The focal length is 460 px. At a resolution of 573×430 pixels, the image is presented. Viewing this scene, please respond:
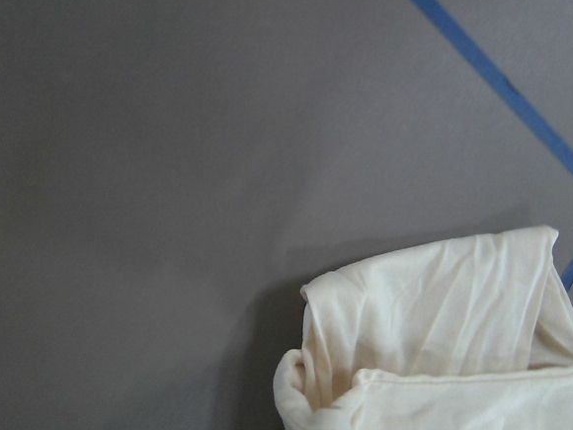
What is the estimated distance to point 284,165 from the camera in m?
0.209

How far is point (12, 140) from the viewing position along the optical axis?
0.181 meters

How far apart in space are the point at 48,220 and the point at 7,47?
2.76 inches

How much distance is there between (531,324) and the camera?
0.791 ft

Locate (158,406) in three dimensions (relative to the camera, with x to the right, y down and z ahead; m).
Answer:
(-0.057, 0.085, 0.203)

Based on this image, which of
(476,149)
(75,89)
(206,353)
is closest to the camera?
(75,89)

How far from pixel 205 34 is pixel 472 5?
0.132 m

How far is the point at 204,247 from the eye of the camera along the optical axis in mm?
203

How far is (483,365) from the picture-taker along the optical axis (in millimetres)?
236

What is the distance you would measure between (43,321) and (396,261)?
0.519ft

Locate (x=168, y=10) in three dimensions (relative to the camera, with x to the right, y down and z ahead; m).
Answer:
(-0.050, -0.086, 0.192)

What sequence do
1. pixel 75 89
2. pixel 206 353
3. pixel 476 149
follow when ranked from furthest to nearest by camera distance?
pixel 476 149
pixel 206 353
pixel 75 89

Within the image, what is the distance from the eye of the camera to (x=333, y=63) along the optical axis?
0.211 metres

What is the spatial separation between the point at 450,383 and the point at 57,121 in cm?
21.4

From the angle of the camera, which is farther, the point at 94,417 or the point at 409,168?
the point at 409,168

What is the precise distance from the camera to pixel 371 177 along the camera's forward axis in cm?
22.0

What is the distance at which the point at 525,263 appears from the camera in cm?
23.7

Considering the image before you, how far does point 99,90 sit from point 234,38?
0.062 m

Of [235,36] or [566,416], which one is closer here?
[235,36]

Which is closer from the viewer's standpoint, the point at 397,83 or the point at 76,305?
the point at 76,305

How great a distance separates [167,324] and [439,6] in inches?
7.71

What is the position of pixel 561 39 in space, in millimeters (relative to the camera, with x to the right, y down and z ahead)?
(144, -92, 242)

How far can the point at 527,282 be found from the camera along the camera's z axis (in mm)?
238
